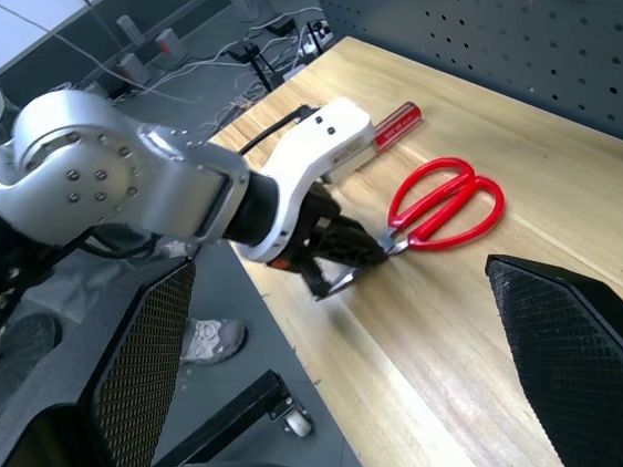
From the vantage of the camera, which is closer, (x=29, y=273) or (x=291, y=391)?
(x=29, y=273)

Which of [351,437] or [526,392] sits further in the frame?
[351,437]

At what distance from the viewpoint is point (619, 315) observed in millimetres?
70

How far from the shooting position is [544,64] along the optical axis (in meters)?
0.347

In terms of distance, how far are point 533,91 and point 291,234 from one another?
259 mm

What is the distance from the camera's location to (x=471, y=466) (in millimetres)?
248

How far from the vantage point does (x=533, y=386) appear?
0.284 ft

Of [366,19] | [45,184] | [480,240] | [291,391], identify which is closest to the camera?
[45,184]

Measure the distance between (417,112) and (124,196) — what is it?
1.008 ft

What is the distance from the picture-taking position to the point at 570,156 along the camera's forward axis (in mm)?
340

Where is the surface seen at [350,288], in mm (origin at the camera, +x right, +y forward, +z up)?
(31, 354, -44)

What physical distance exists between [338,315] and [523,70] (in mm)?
259

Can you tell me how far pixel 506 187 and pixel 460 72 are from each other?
16.2 cm

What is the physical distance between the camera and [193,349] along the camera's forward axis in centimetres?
115.1

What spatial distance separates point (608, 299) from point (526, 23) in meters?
0.333

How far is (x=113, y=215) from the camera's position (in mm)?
218

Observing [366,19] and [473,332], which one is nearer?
[473,332]

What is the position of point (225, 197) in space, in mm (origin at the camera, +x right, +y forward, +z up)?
(-49, 246, 20)

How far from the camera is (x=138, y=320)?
2.78 inches

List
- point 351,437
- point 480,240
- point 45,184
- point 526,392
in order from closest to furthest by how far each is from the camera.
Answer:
1. point 526,392
2. point 45,184
3. point 351,437
4. point 480,240

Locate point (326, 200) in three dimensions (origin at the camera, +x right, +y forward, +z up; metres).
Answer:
(0.010, 0.293, 0.022)

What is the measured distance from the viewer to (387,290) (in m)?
0.338
